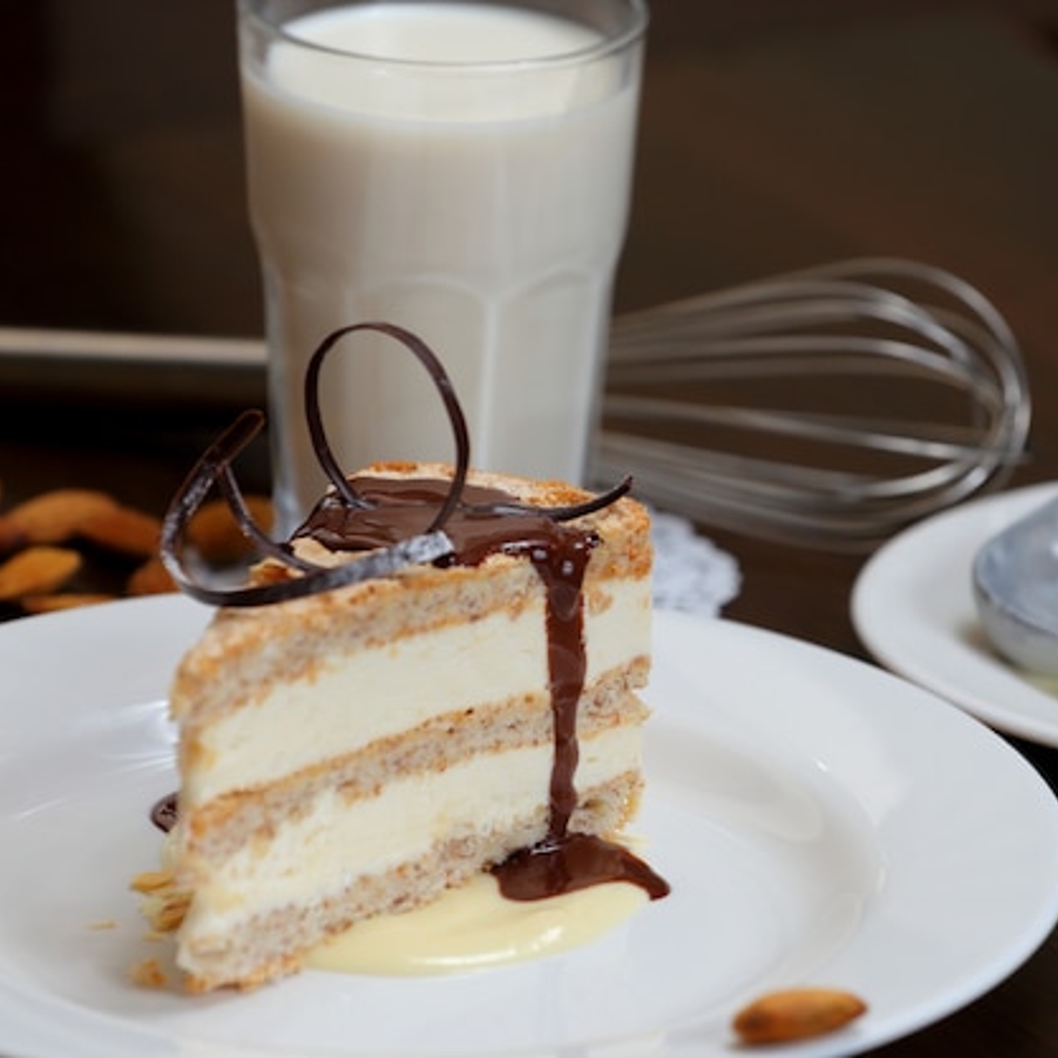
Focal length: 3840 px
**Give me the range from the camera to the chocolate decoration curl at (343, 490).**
717 mm

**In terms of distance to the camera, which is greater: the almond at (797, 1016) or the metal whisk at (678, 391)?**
the metal whisk

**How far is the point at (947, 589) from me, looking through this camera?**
839 mm

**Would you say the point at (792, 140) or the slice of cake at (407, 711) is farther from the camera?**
the point at (792, 140)

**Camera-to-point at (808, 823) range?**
727 mm

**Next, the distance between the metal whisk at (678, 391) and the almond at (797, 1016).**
366 mm

